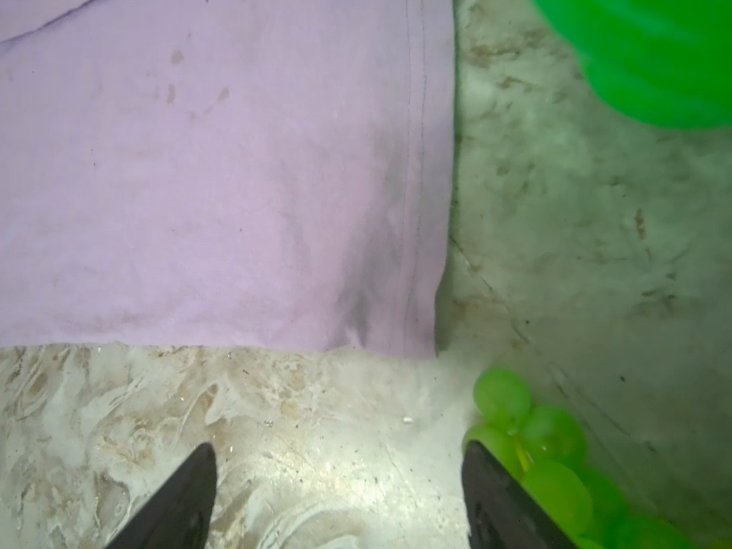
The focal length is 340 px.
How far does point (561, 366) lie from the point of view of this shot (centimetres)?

About 12.9 centimeters.

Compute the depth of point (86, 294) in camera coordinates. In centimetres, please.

About 21.3 centimeters.

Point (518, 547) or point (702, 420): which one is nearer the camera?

Point (518, 547).

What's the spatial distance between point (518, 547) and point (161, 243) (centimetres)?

About 20.3 centimeters.

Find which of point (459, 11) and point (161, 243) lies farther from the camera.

Point (161, 243).

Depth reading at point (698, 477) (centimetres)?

About 11.7 centimeters.

